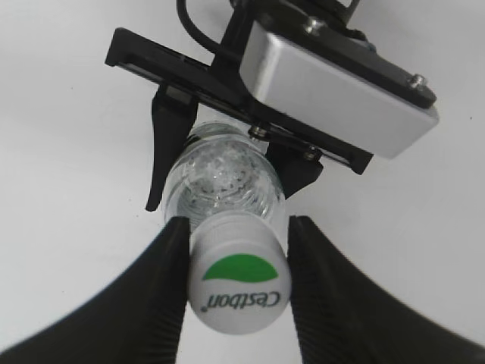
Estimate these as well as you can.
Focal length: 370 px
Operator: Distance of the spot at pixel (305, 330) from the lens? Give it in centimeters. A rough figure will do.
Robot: 10
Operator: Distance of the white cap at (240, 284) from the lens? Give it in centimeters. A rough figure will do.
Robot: 10
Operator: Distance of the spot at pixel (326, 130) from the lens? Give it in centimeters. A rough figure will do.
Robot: 13
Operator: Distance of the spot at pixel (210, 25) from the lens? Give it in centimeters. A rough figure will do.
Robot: 27
